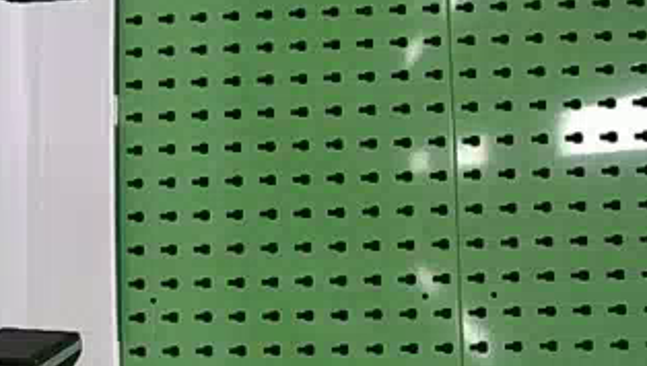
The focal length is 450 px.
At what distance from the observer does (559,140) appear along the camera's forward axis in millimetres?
701

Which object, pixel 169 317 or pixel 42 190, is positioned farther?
pixel 169 317

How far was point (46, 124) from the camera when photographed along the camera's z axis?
534 millimetres

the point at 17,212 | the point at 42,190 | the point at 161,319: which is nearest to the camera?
the point at 17,212

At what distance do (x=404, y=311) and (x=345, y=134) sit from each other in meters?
0.29

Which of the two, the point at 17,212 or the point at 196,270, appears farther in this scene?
the point at 196,270

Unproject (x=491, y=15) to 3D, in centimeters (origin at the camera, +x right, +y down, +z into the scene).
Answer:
(26.2, -26.3, 69.9)

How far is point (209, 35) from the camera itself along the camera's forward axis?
0.69 metres

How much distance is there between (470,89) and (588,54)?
190 millimetres

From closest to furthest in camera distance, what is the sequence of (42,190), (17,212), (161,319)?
(17,212), (42,190), (161,319)

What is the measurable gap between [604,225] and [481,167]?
0.20 metres

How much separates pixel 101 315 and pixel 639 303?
2.634 ft

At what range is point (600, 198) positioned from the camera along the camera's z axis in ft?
2.30

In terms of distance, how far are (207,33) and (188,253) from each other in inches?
13.80

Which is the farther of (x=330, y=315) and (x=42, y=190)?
(x=330, y=315)

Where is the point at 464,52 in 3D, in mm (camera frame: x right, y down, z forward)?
(219, -205, 698)

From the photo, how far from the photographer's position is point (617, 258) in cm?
70.2

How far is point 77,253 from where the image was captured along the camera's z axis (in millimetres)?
583

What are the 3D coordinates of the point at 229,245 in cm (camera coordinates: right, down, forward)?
(-14.7, 9.8, 69.2)

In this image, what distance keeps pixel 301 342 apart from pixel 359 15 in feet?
1.70

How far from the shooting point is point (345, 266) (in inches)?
27.37

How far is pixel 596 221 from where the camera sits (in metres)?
0.70

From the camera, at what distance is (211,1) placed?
689 millimetres
